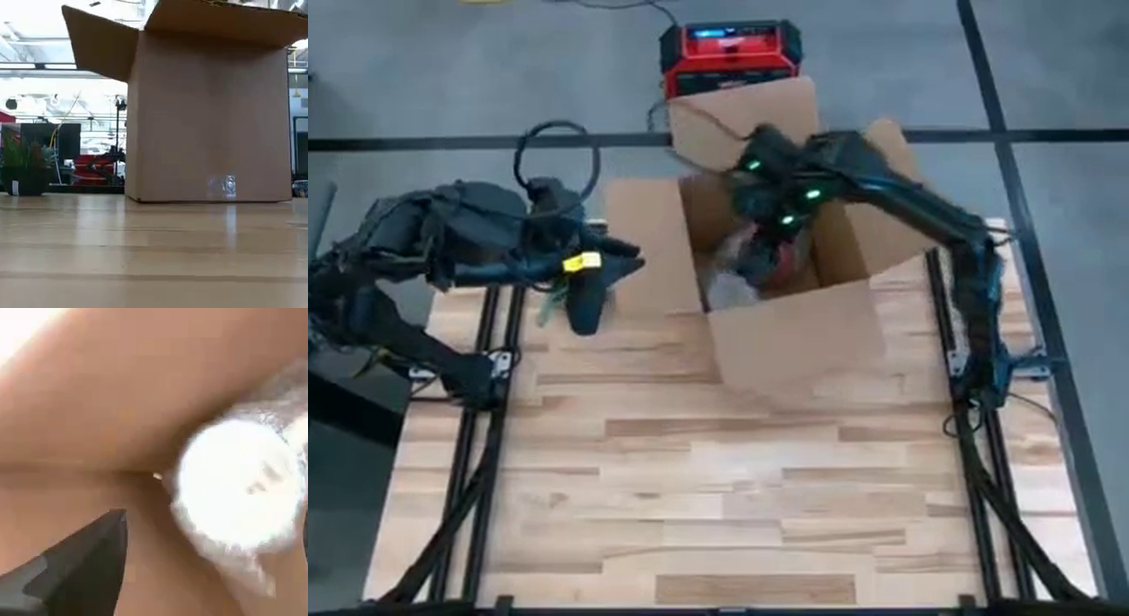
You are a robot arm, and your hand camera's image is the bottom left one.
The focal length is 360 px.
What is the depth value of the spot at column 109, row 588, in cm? Around 8.7 cm.
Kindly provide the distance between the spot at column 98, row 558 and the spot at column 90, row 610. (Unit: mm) About 11 mm.
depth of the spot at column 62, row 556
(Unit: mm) 73 mm from the camera.
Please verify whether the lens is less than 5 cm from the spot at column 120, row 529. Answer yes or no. No
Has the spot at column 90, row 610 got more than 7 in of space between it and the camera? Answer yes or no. No
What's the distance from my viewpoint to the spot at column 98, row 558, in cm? The spot at column 98, row 558 sits about 7.8 cm away.
